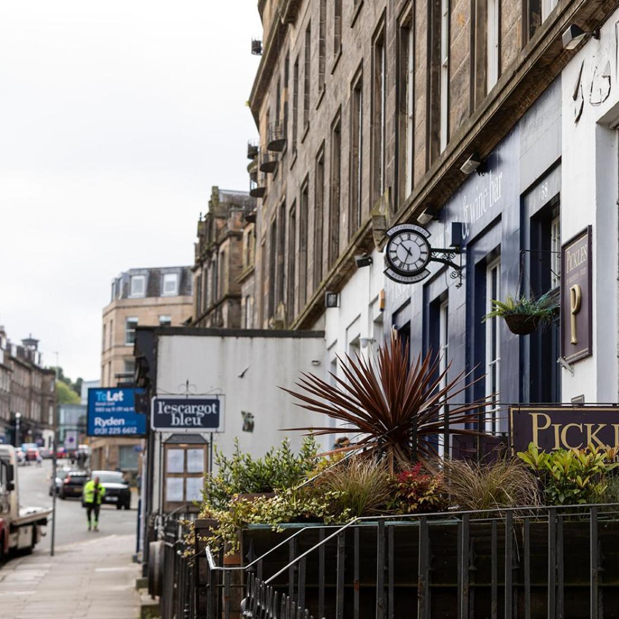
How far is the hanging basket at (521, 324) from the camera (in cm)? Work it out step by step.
Edge pixels: (504, 319), (539, 319)
Actual size ≈ 34.7 cm
Apparent size = 539 - 504 = 35 px
Focal length ≈ 1350 px
Distance = focal length * actual size / apparent size = 1350 * 34.7 / 35 = 1338.4 cm
